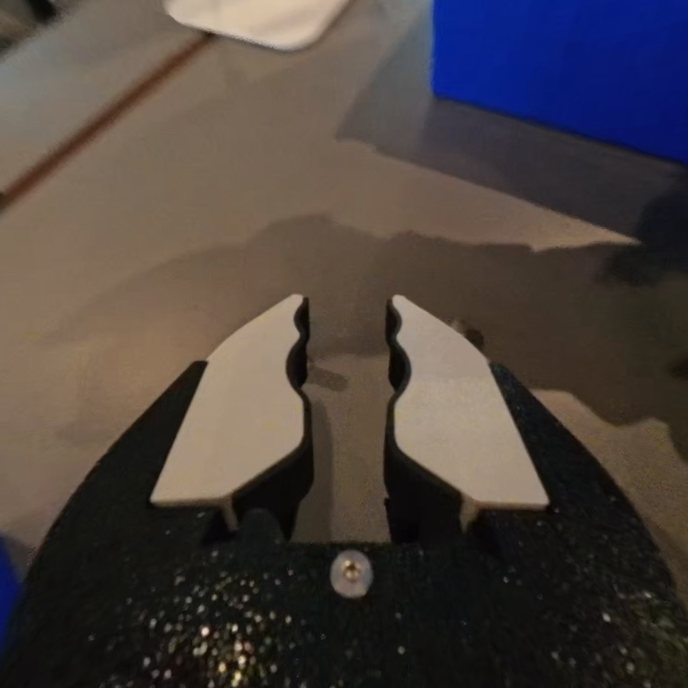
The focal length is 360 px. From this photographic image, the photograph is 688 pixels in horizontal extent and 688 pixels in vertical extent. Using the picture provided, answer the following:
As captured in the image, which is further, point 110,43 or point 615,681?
point 110,43

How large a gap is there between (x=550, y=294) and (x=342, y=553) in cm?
21.0

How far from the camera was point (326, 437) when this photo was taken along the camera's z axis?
19.8 cm

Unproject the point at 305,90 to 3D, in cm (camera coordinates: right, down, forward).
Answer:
(-3.2, -21.3, 28.9)

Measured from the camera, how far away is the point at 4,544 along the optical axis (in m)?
0.195

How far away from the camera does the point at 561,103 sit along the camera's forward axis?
23.2cm

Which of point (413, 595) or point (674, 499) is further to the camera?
point (674, 499)

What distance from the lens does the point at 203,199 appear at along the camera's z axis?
0.261m

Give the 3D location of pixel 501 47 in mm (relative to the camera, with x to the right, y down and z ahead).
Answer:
(100, -189, 217)

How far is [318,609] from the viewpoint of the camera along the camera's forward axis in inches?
1.90

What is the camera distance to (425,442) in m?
0.074

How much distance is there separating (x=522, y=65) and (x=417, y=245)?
13.5 centimetres

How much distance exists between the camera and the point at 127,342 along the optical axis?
22.8 centimetres

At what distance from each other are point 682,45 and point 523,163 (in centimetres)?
8.9

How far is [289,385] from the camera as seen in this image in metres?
0.087

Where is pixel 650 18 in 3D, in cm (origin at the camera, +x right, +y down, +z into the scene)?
(15.6, -16.6, 17.1)

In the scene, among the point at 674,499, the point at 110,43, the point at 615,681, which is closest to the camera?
the point at 615,681

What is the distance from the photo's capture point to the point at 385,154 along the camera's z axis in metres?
0.259

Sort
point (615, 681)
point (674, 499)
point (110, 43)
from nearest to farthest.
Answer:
point (615, 681)
point (674, 499)
point (110, 43)

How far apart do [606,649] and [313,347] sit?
0.594 feet

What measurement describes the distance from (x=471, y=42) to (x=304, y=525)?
309mm

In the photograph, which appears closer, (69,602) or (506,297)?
(69,602)

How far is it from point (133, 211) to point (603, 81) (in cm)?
32.6
